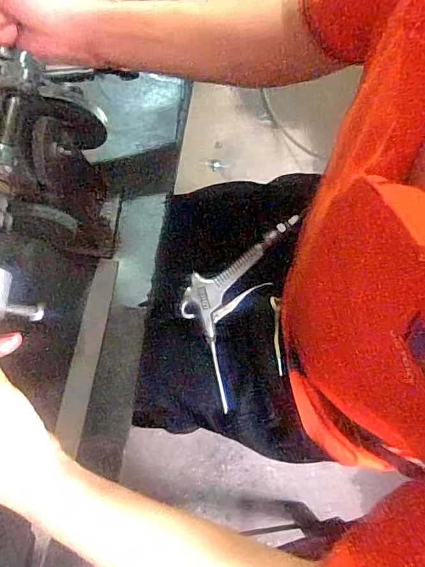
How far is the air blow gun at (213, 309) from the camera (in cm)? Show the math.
Opposite edges: (299, 215), (224, 414)
Physical span ≈ 25.8 cm
Span in pixels = √((299 − 224)² + (414 − 215)²) = 213 px
Focal length ≈ 450 px
Distance = focal length × physical span / span in pixels = 450 × 25.8 / 213 = 54.5 cm
